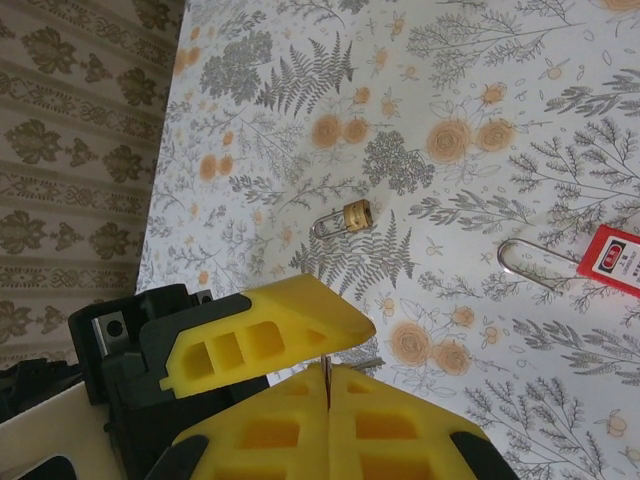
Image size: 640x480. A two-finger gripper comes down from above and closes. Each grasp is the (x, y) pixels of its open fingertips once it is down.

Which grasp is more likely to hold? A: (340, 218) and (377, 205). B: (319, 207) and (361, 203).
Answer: A

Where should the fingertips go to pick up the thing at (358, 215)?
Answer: [[340, 222], [379, 209]]

